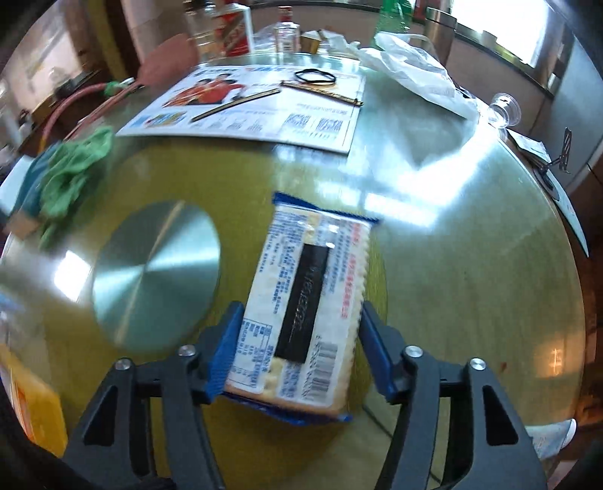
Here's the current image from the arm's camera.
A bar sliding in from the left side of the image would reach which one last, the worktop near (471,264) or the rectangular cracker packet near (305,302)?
the worktop
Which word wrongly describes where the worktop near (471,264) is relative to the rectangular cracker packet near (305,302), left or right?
left
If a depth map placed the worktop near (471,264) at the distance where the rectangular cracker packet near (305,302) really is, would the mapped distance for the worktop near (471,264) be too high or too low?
too low
